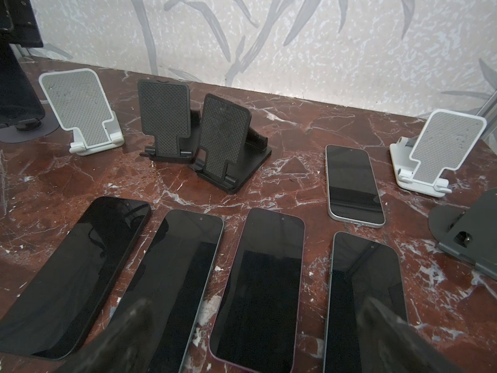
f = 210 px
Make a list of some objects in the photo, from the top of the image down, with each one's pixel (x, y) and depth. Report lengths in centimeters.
- white phone stand: [78, 99]; 29.2 cm
- black phone stand: [166, 115]; 29.0 cm
- white phone stand: [445, 140]; 28.6 cm
- black phone stand: [234, 151]; 26.2 cm
- black smartphone: [353, 196]; 29.1 cm
- black smartphone: [362, 269]; 22.2 cm
- black smartphone: [173, 273]; 20.9 cm
- black smartphone: [254, 329]; 18.4 cm

